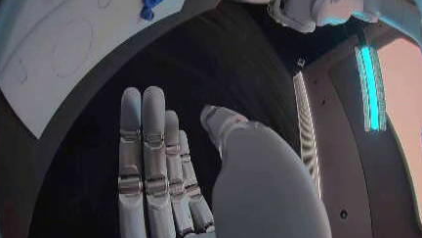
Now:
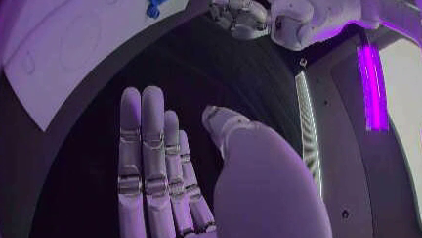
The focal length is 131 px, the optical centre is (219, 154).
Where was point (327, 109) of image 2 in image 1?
[325, 108]
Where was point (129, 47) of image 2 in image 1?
[123, 50]
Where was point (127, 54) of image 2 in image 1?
[121, 57]
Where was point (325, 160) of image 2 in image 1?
[324, 160]
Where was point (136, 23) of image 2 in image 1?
[129, 26]
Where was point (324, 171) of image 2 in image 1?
[323, 172]
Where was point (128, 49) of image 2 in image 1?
[122, 52]
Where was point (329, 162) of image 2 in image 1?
[328, 161]
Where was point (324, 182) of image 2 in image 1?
[323, 182]
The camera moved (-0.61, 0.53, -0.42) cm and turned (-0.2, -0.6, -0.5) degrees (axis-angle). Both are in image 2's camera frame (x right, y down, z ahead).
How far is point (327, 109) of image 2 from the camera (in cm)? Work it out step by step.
Match in image 1: (325, 108)
Lens distortion: too large to triangulate
Depth ~ 139.7 cm
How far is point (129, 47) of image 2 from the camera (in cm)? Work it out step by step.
Match in image 1: (123, 50)
Lens distortion: too large to triangulate
Depth ~ 20.8 cm
